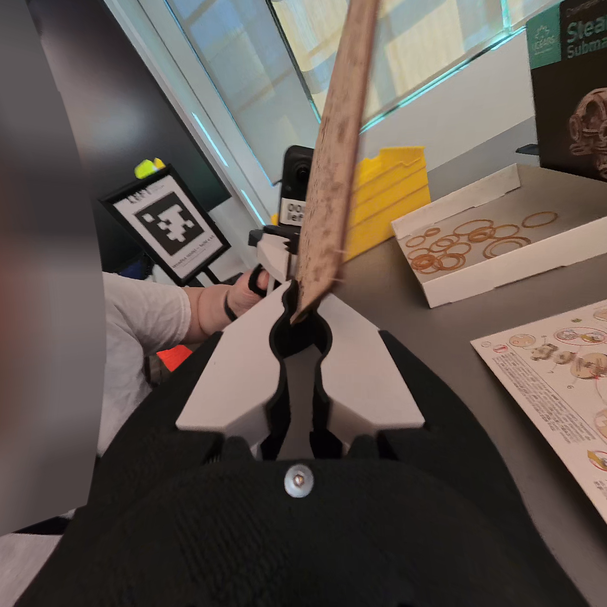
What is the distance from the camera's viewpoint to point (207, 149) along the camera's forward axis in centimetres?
230.8

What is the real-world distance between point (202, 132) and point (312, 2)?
51.50 inches

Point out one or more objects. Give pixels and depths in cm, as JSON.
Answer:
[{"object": "marker sign", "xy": [167, 223], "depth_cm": 79.8}, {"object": "printed instruction sheet", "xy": [551, 377], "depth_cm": 15.6}, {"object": "white tray", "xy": [460, 285], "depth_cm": 24.4}, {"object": "yellow bin", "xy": [387, 203], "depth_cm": 39.6}, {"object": "dark kit box", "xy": [571, 98], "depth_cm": 23.0}, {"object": "table", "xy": [410, 328], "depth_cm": 25.8}]

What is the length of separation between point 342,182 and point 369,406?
0.206 ft

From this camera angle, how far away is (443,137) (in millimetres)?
2290

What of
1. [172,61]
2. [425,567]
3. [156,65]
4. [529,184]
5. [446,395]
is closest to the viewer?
[425,567]

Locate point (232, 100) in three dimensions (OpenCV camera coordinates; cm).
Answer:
(-66.2, -188.2, 236.3)

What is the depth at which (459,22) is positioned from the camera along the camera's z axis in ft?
6.532

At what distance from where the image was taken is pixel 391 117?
7.506ft

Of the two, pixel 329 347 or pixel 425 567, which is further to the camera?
pixel 329 347

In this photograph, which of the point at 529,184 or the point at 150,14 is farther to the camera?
the point at 150,14

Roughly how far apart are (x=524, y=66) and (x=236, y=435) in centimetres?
328.4

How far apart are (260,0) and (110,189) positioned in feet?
6.742

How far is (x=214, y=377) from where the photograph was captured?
0.077 metres

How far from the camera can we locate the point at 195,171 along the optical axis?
4.182ft

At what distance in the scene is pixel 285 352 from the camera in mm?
327

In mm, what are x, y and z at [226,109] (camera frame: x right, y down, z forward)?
(-712, -1784, 2346)

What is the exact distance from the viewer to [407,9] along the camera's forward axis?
1974 millimetres
